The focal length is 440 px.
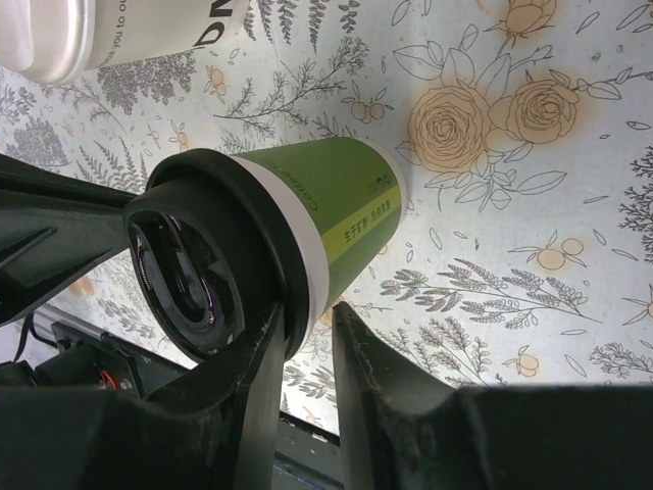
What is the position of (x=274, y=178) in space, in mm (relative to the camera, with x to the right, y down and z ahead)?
(-18, -23, 150)

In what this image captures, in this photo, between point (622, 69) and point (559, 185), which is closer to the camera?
point (622, 69)

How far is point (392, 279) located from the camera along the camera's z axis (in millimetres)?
263

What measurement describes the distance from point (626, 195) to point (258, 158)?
0.149 metres

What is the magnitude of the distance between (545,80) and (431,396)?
0.536 ft

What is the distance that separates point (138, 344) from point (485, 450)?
0.520 m

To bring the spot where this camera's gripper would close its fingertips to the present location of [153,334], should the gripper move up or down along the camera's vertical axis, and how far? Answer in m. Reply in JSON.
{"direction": "down", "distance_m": 0.075}

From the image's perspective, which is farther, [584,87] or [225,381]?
[584,87]

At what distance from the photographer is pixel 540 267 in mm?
213

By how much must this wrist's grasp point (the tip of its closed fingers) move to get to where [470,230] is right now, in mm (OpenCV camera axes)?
(79, -27, 76)

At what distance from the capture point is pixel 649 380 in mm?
202

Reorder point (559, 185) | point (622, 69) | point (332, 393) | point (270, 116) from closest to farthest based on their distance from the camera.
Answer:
1. point (622, 69)
2. point (559, 185)
3. point (270, 116)
4. point (332, 393)

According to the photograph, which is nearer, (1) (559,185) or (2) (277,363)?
(2) (277,363)

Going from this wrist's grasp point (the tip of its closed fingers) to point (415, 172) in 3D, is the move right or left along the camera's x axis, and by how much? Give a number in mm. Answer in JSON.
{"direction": "right", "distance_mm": 52}

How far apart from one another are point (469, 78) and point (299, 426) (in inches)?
11.76

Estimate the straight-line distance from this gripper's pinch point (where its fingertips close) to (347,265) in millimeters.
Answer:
28

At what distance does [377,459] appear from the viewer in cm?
6.9

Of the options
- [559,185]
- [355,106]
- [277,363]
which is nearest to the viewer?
[277,363]

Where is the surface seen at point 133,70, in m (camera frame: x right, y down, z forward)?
(-0.145, -0.131, 0.326)

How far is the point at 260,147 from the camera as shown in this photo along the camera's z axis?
11.14 inches

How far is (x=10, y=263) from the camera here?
175 millimetres

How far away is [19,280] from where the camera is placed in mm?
182

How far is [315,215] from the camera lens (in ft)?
0.504

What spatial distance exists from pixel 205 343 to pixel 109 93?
275 mm

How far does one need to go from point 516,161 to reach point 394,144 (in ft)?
0.198

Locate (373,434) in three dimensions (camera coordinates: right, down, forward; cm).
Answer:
(0.8, 3.1, 7.2)

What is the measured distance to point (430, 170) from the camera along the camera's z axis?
0.225m
